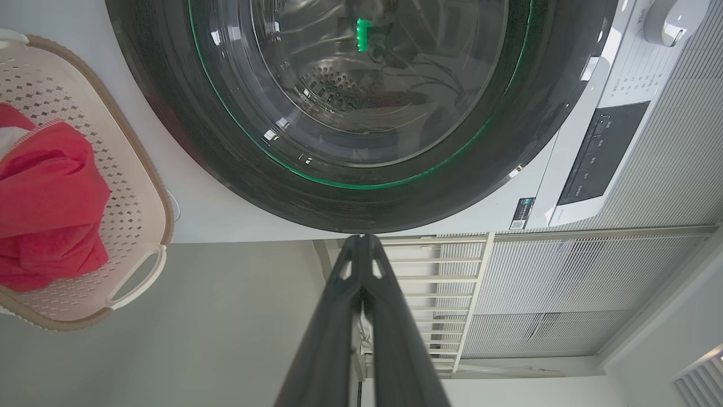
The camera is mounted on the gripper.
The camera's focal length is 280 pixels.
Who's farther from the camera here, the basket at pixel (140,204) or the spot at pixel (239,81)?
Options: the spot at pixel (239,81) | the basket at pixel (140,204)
the basket at pixel (140,204)
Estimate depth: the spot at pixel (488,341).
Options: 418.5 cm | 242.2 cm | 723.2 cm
242.2 cm
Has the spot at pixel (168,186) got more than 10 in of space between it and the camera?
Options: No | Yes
Yes
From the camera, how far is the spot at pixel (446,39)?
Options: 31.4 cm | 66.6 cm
31.4 cm
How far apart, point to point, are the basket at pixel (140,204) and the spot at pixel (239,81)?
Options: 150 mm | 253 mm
253 mm
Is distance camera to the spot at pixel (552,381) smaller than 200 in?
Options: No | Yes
Yes
